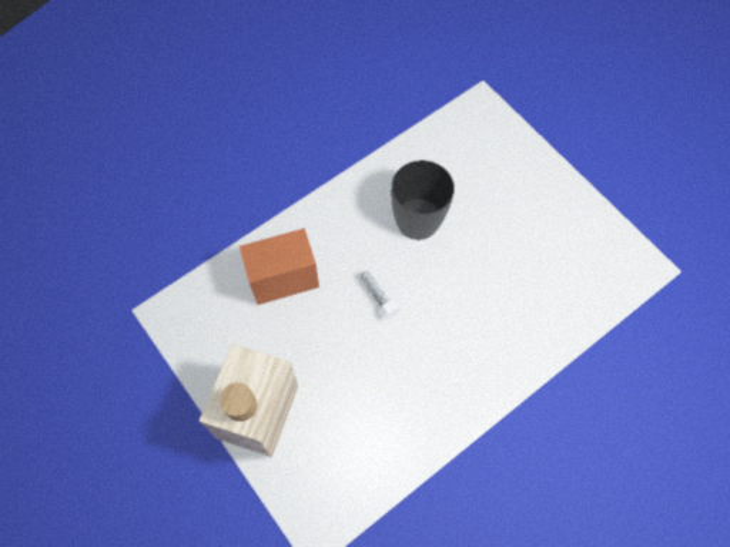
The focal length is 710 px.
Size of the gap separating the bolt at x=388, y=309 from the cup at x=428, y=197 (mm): 52
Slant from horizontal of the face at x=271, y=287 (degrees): 90
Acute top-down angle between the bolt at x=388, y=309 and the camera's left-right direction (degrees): 57
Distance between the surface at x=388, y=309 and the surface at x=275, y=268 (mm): 112
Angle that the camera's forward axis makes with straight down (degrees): 24
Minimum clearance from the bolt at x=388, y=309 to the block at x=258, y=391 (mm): 99
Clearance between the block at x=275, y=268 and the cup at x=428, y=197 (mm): 86
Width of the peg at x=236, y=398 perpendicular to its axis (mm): 26
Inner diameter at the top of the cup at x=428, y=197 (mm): 57
